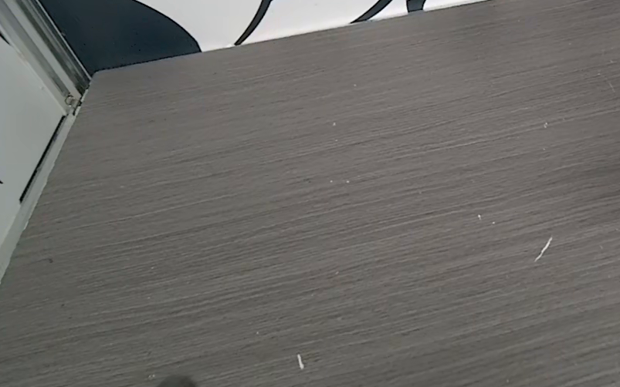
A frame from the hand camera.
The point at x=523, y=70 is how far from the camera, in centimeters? Around 49 centimeters.
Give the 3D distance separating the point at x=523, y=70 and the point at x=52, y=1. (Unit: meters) Around 0.54 meters.
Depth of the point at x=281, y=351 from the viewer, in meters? Around 0.39 meters.
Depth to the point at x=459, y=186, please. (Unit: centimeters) Around 43 centimeters.
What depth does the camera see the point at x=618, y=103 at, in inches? Around 17 inches.
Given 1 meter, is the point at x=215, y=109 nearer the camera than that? Yes.
